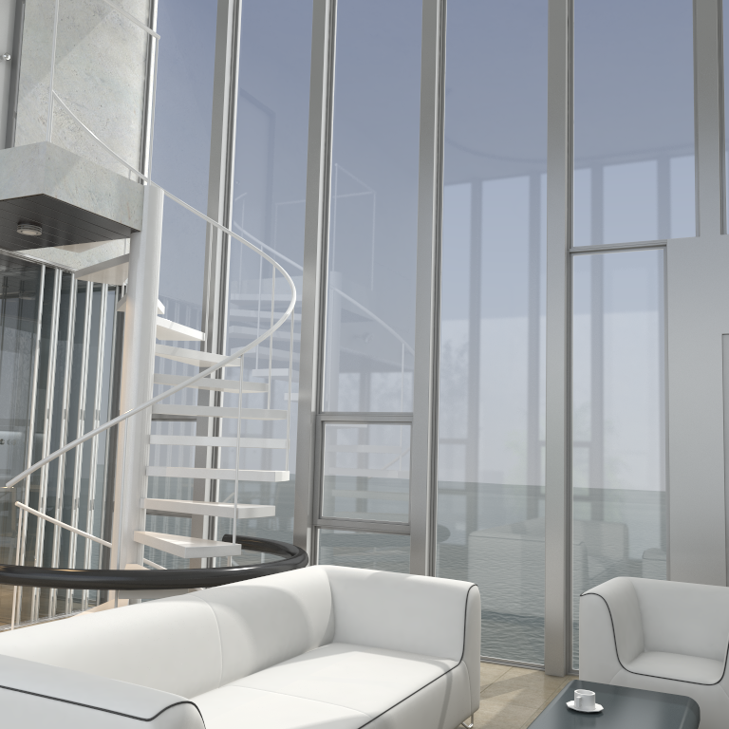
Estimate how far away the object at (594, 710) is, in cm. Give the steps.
Edge pixels: (566, 705), (603, 709)
Real span ≈ 14.0 cm
Span in the image = sqrt((603 - 566)^2 + (709 - 705)^2) = 37 px
Focal length ≈ 840 px
Depth = focal length * real span / span in the image = 840 * 14.0 / 37 = 317.8 cm
